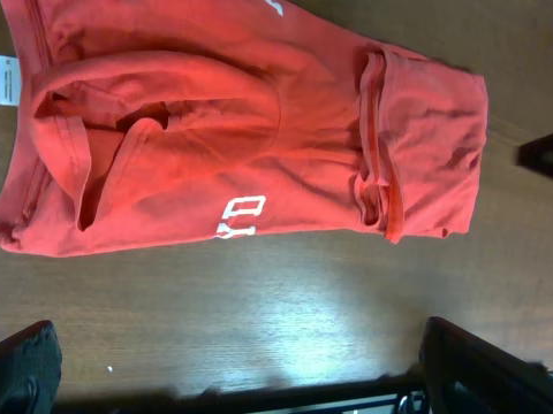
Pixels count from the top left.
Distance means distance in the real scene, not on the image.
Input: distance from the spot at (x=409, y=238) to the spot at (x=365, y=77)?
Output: 19.5 centimeters
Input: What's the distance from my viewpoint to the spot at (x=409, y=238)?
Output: 45.5 centimeters
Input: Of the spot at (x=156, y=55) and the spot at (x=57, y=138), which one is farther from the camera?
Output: the spot at (x=156, y=55)
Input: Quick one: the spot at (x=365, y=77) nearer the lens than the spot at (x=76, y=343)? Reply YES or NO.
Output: NO
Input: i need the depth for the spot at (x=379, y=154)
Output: 38.8 centimeters
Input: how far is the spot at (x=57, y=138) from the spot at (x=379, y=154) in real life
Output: 29.2 centimeters
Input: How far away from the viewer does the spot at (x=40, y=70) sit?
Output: 23.2 centimeters
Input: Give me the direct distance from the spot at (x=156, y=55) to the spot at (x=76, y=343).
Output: 23.3 centimeters
